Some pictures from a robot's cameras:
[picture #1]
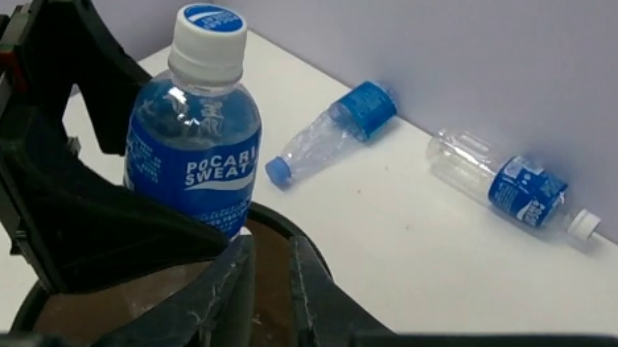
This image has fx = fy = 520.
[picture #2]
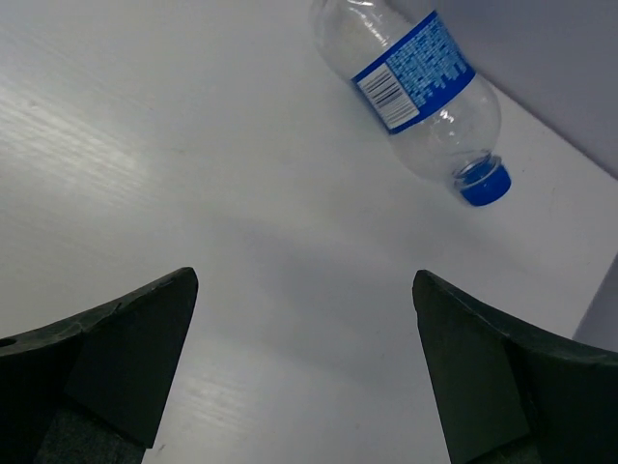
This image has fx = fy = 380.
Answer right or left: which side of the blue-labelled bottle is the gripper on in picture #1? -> right
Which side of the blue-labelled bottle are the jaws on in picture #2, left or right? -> left
